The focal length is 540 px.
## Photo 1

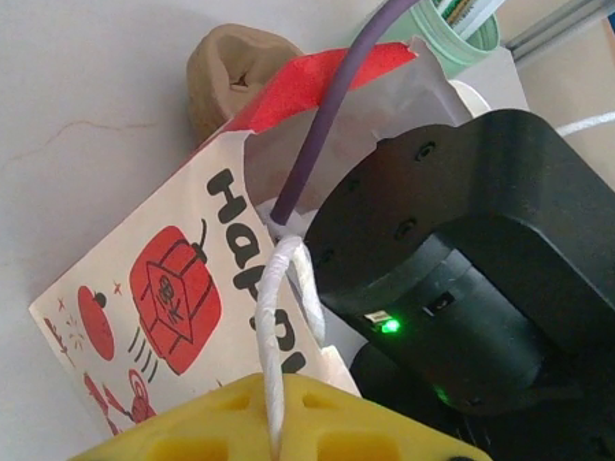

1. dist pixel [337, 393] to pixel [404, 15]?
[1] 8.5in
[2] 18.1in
2
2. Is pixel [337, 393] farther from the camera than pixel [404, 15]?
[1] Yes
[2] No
2
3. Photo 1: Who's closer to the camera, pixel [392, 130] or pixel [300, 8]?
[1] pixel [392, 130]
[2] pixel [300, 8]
1
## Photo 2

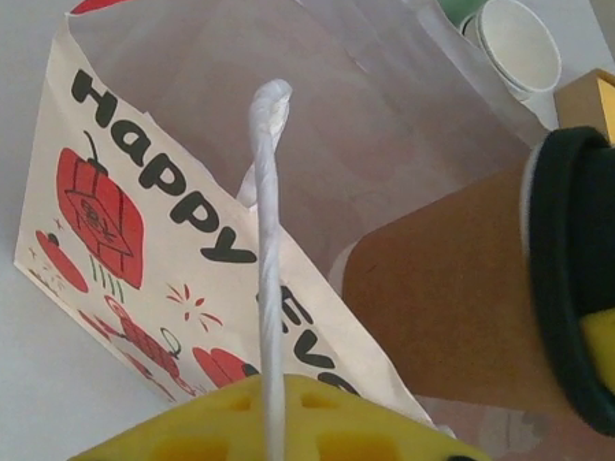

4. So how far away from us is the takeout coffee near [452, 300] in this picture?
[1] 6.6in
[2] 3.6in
1
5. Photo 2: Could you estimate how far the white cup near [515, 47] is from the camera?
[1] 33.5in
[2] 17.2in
2
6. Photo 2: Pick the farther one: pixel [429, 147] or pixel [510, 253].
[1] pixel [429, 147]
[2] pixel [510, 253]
1
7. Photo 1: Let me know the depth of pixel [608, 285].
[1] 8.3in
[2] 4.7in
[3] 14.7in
2
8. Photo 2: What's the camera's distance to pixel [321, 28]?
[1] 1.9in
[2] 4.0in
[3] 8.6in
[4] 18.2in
3
